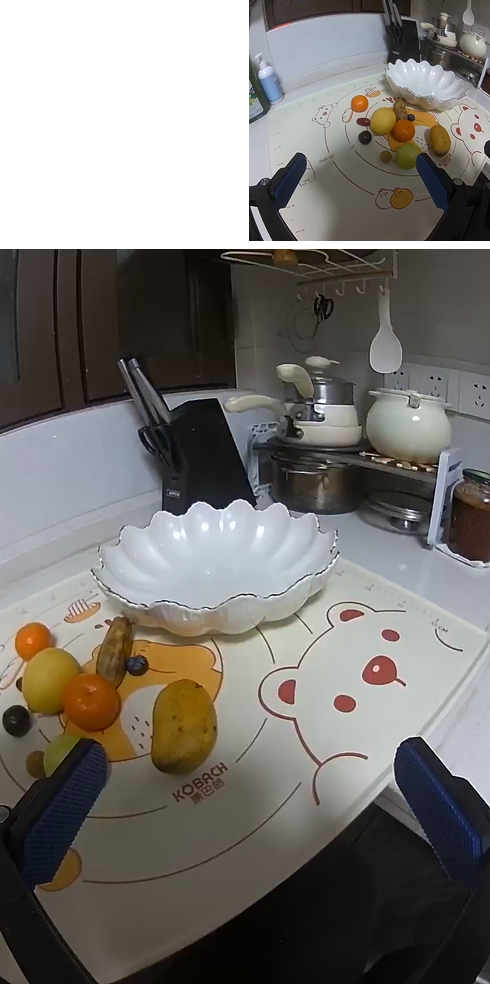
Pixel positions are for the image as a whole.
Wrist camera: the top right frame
(1) Between the pump bottle near (269, 81) and the empty white scalloped bowl near (426, 85), what's closest to the camera?
(1) the empty white scalloped bowl (2) the pump bottle
Solution: (2)
(2) How far does the cartoon-bear mat near (341, 196) lie from the point of view of this shot?
(1) 12.3 cm (2) 19.7 cm
Solution: (2)
(3) From the camera, how far is the green apple near (408, 155)?
(1) 11.5 cm (2) 3.4 cm (3) 6.2 cm (4) 21.2 cm
Solution: (4)
(4) Tell me the distance from the viewpoint to the yellow lemon near (382, 121).
(1) 6.1 cm (2) 2.9 cm (3) 12.7 cm (4) 26.6 cm
Solution: (4)
(5) The spotted banana near (400, 109) — depth?
(1) 18.0 cm (2) 32.2 cm
Solution: (2)
(6) To pick up the yellow lemon near (382, 121), how wide is it across?
(1) 12.2 cm (2) 5.5 cm
Solution: (2)
